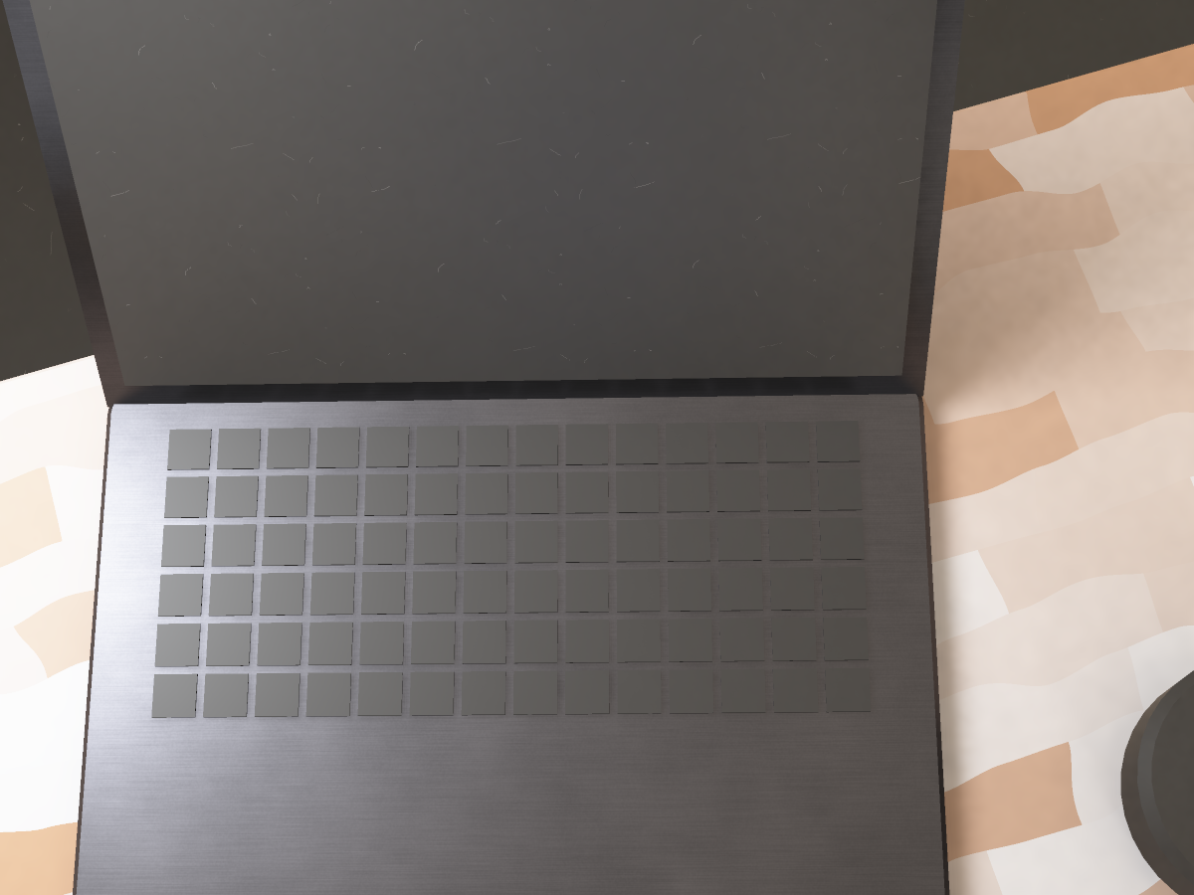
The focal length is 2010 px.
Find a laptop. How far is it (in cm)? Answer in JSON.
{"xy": [506, 441], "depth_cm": 76.5}
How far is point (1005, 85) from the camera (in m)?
1.739
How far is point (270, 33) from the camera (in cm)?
66.4
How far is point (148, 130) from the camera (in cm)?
69.1
